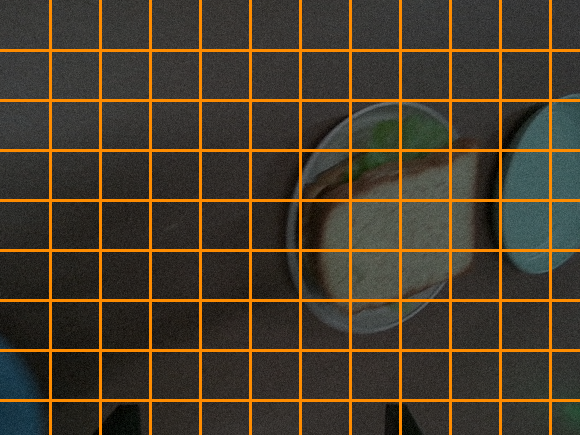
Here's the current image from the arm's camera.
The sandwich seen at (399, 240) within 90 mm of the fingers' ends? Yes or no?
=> no
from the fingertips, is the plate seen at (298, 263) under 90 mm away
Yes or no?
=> no
